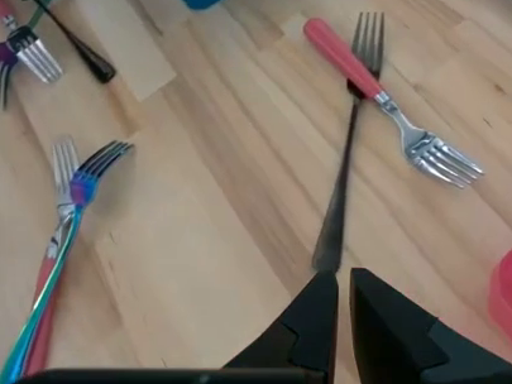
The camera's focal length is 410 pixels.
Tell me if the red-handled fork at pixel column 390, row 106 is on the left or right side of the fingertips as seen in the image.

right

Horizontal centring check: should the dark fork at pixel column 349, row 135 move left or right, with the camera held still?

left

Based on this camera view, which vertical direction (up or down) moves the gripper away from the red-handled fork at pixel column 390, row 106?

down

